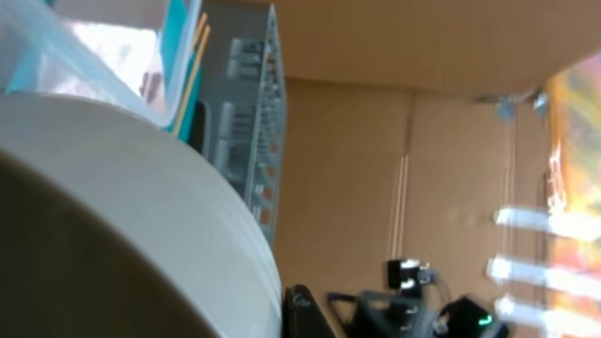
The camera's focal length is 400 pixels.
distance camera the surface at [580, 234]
111.5 centimetres
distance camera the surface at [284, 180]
116.7 centimetres
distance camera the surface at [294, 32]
91.1 centimetres
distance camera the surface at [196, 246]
6.4 centimetres
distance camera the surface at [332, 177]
116.3 centimetres
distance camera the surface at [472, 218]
113.3 centimetres
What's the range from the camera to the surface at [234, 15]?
56.5 centimetres
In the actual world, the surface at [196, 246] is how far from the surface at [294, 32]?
90.7 centimetres
